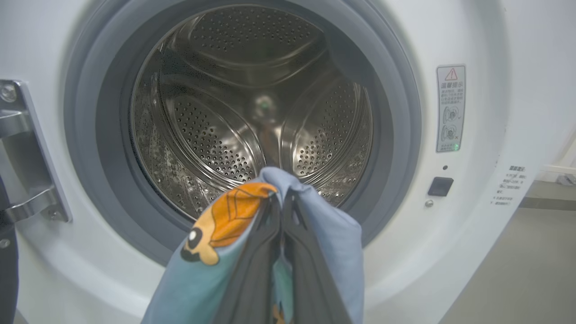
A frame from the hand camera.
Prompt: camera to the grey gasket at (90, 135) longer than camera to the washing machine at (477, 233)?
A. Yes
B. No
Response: B

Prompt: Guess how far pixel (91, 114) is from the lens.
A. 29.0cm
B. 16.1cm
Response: B

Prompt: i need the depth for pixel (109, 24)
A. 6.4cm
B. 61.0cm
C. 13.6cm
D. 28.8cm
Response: C

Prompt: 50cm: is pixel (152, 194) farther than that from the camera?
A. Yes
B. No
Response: B

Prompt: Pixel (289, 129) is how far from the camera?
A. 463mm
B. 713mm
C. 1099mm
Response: A

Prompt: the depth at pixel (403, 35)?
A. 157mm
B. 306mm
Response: A

